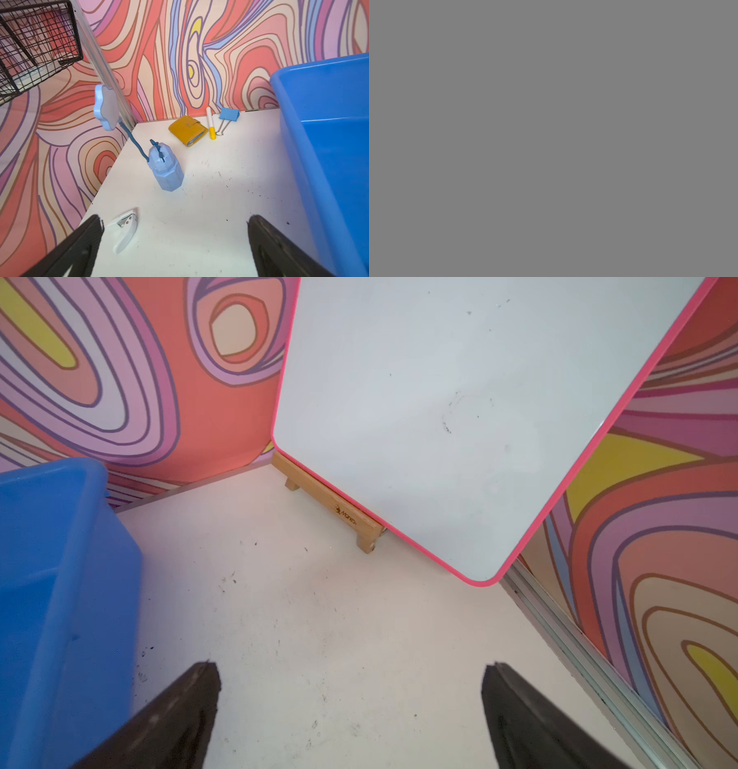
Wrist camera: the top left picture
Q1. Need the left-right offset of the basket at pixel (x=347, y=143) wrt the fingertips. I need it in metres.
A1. 0.34 m right.

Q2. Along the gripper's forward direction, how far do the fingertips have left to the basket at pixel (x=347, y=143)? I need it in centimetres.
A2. 20 cm ahead.

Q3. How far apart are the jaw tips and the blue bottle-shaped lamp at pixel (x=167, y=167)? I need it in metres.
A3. That's about 0.21 m.

